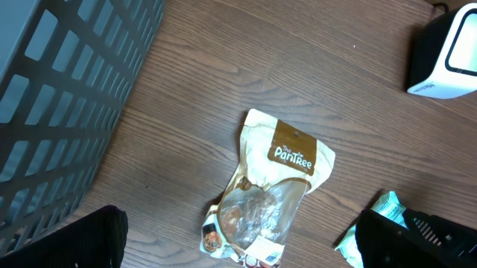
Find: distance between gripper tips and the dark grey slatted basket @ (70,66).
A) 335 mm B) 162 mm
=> B)
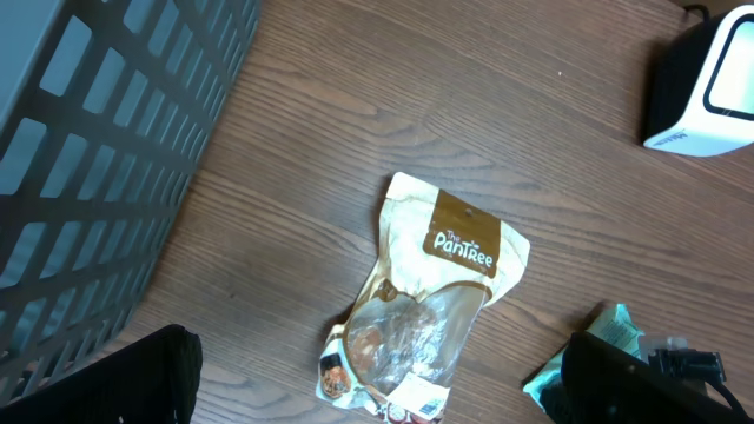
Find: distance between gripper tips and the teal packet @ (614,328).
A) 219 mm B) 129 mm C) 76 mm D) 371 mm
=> D)
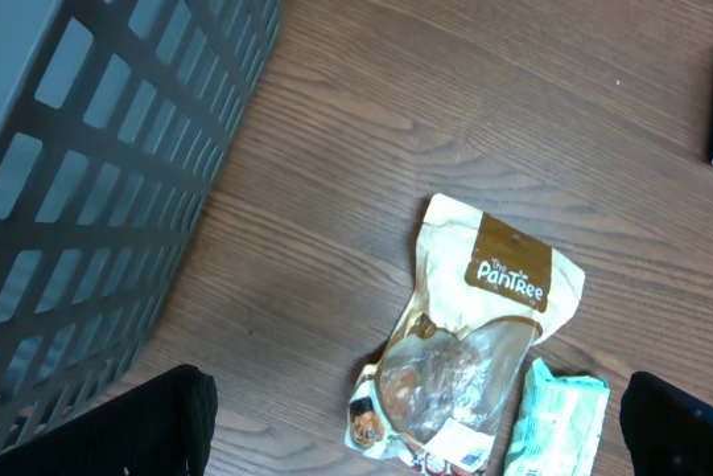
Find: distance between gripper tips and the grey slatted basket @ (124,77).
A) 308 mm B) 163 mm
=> B)
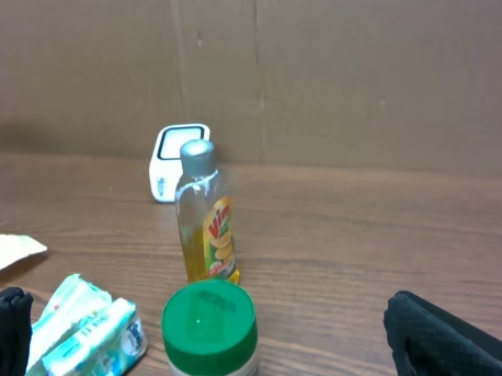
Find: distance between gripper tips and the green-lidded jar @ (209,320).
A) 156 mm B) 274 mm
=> A)
